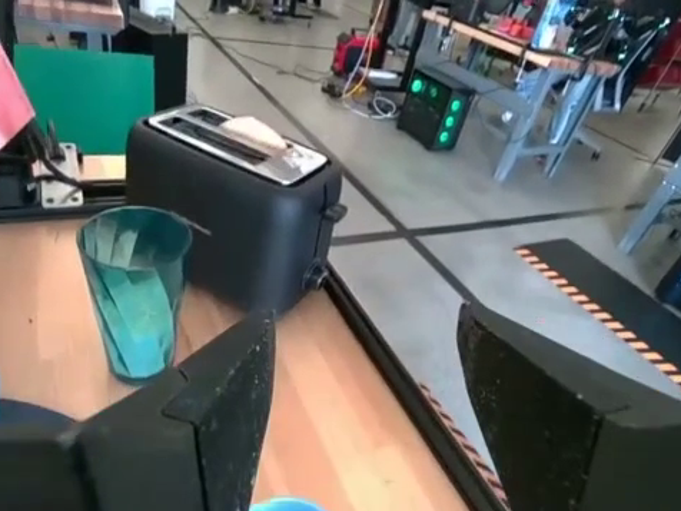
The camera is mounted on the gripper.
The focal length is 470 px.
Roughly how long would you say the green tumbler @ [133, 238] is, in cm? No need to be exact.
16 cm

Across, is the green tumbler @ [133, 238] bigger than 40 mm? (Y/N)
Y

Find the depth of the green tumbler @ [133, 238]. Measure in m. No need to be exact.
0.42 m

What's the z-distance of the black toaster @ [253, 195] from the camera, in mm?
459 mm

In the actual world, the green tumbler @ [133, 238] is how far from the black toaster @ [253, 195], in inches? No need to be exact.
5 in

